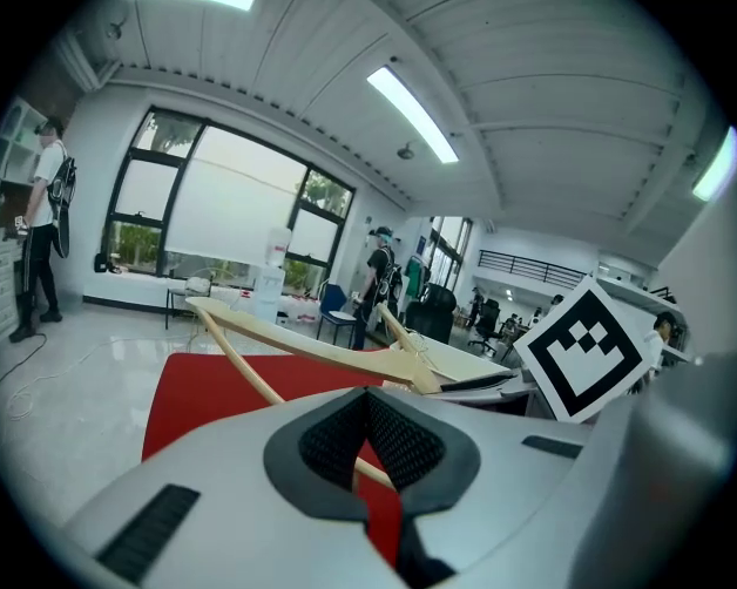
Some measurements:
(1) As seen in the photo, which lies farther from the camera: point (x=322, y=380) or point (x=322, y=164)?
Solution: Point (x=322, y=164).
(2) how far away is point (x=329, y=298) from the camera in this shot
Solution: 2.42 metres.
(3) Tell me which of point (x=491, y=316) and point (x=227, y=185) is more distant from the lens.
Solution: Point (x=491, y=316).
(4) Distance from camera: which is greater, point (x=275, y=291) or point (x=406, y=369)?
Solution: Point (x=275, y=291).
